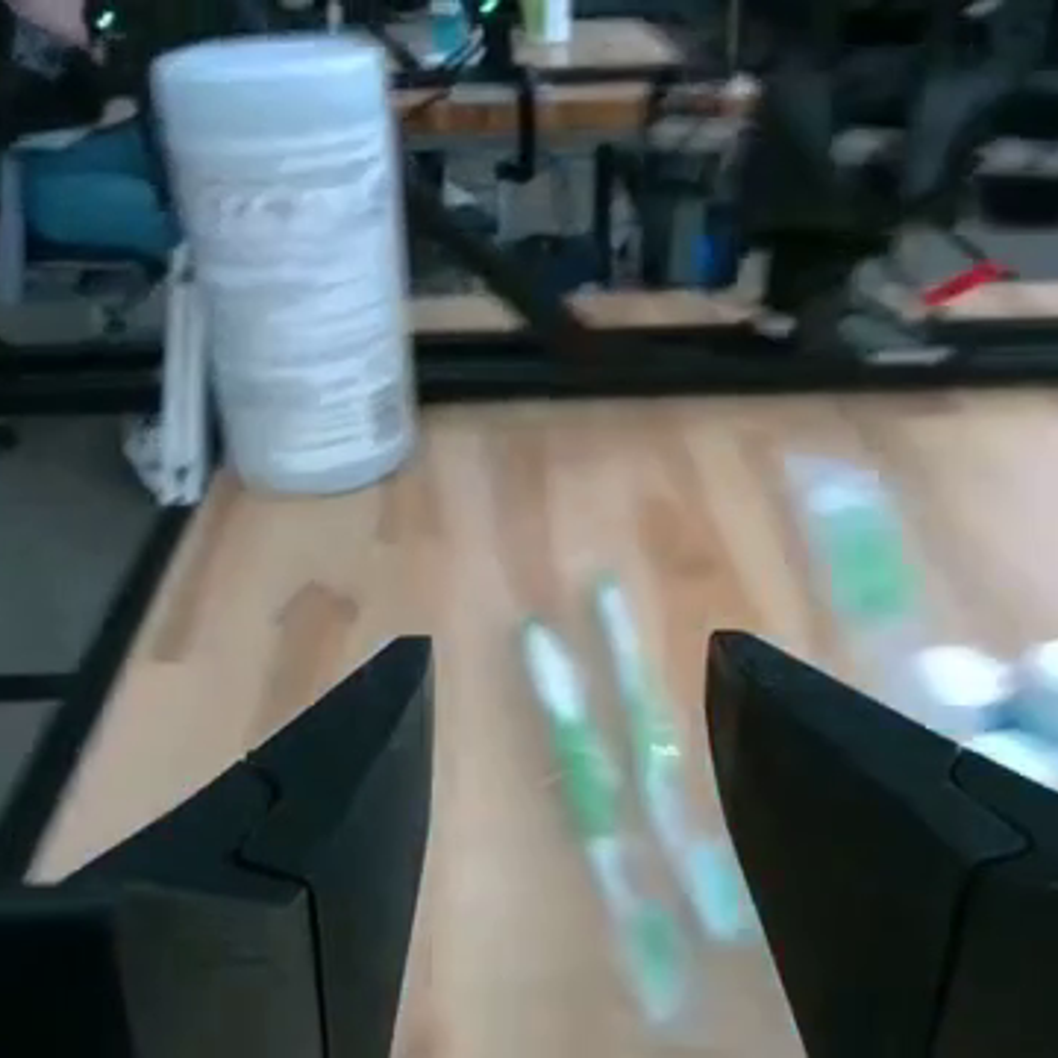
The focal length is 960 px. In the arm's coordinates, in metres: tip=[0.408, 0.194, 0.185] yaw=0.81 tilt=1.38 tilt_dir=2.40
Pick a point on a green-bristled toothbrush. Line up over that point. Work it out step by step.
Green-bristled toothbrush: at (700, 856)
Spot straight below the gripper: below the image
Error right in the image ≈ 0.043 m
Error up in the image ≈ 0.132 m
Image right, in the arm's axes = (cos(yaw), sin(yaw)) = (cos(0.81), sin(0.81)) = (0.689, 0.724)
Image up, in the arm's axes = (-sin(yaw), cos(yaw)) = (-0.724, 0.689)
Move = error right × image right + error up × image up = 0.043 × (0.689, 0.724) + 0.132 × (-0.724, 0.689) = (-0.066, 0.122) m
New position = tip + move = (0.408, 0.194) + (-0.066, 0.122) = (0.342, 0.316) m
Distance to move = √((-0.066)² + 0.122²) = 0.139 m
Already lined up (within 0.02 m)? 0.139 ≥ 0.02, so no
